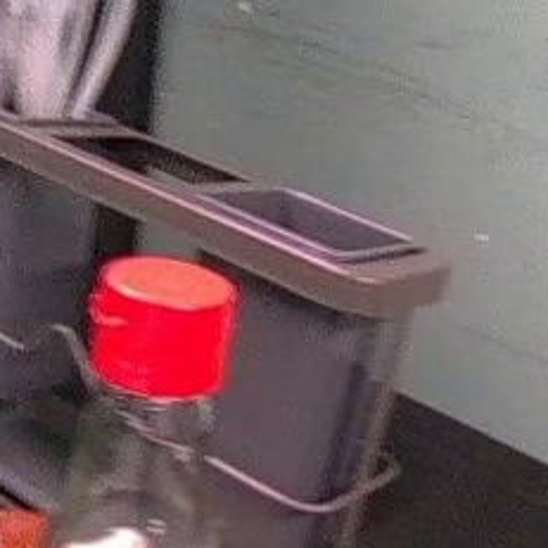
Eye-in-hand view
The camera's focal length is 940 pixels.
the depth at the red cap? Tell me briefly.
Close to 7.5 in.
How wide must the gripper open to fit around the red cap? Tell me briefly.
Maybe 1.1 in.
